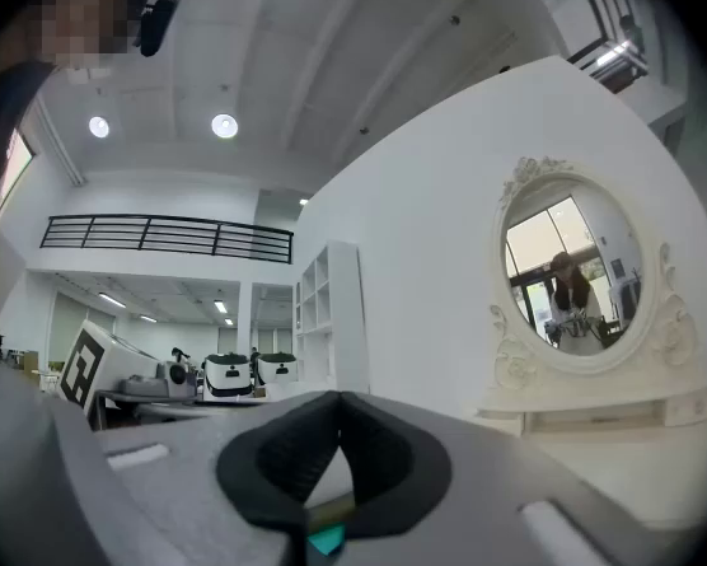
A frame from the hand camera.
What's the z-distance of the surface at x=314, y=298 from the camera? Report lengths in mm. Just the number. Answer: 1686
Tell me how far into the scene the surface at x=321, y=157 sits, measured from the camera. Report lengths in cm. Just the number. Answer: 472.2
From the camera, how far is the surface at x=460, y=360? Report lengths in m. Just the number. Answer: 0.732
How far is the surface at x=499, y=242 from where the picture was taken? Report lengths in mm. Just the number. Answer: 624
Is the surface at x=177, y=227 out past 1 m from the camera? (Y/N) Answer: Y
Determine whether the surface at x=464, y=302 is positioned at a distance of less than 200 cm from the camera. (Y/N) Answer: Y
